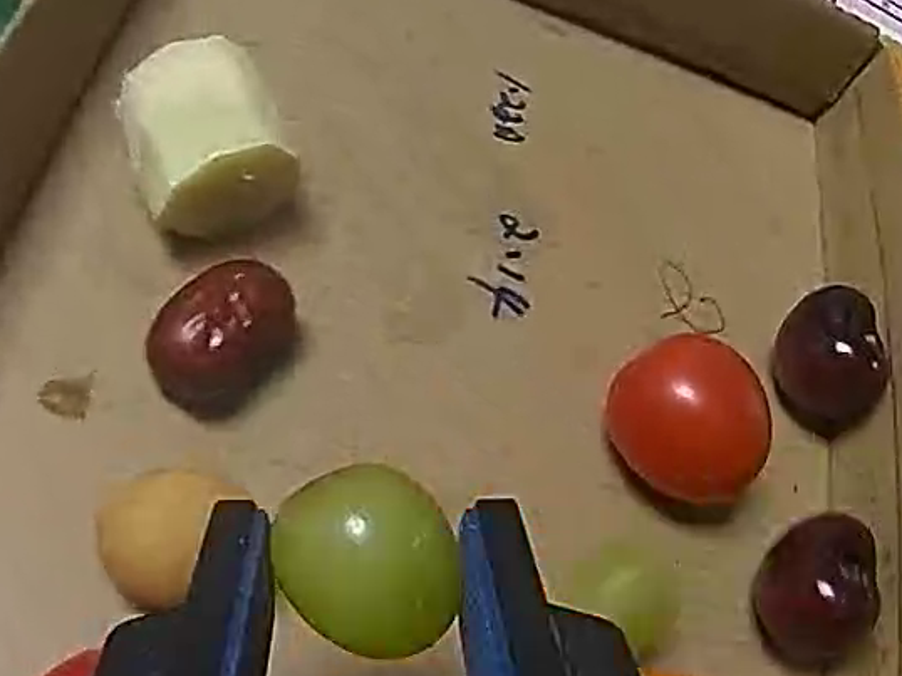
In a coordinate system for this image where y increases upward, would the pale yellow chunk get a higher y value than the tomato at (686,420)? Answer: yes
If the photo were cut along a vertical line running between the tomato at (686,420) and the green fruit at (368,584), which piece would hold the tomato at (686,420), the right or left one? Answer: right
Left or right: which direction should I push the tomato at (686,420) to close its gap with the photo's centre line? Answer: left
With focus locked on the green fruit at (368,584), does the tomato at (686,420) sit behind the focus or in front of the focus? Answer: behind the focus
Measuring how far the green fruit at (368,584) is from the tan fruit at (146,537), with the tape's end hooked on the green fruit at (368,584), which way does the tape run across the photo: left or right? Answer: left
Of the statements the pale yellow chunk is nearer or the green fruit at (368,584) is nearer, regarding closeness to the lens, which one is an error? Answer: the pale yellow chunk is nearer
